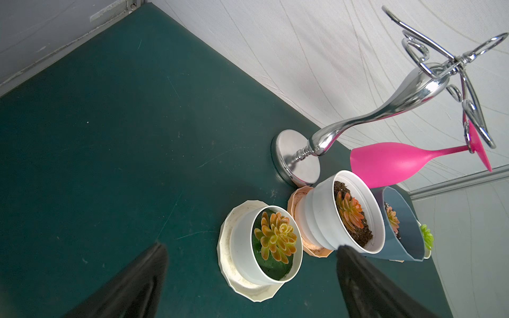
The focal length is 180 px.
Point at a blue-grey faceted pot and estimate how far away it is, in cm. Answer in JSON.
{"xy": [393, 252], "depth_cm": 33.4}
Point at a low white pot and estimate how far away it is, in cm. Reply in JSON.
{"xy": [322, 228], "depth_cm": 29.5}
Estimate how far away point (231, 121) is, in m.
0.399
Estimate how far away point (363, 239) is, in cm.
31.3
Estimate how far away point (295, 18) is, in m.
0.421
